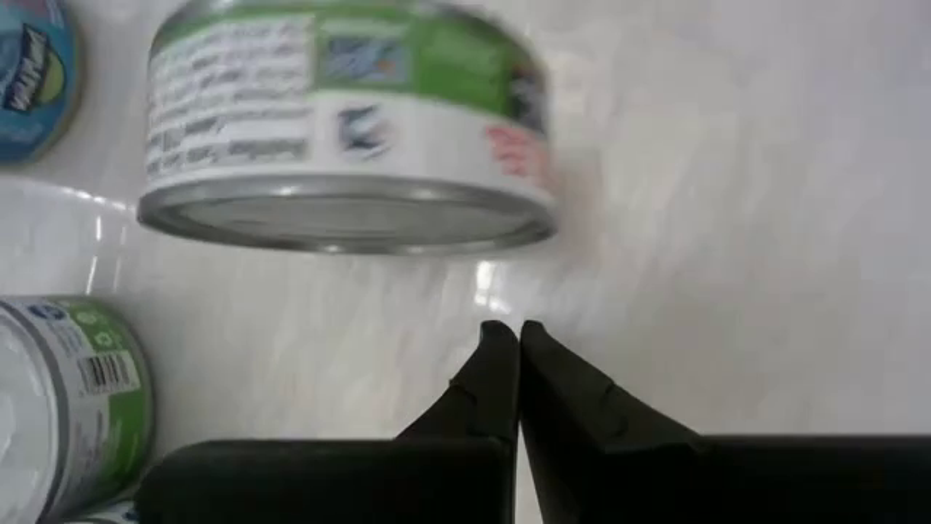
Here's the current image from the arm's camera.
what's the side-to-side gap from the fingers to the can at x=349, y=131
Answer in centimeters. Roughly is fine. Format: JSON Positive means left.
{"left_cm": 3}
